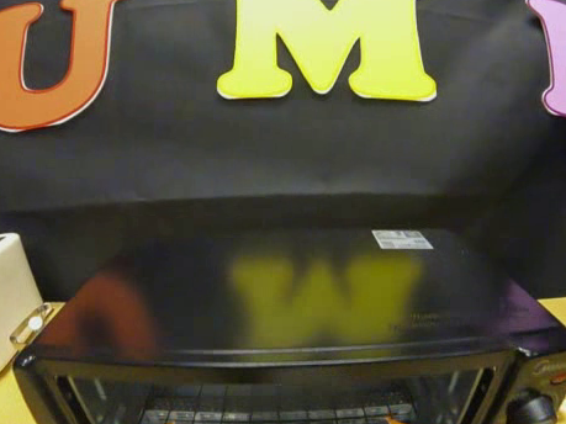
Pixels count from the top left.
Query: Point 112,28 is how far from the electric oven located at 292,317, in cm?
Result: 56.5 centimetres.
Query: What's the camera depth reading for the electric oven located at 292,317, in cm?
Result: 20.0 centimetres.
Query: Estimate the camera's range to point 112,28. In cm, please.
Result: 50.8 centimetres.
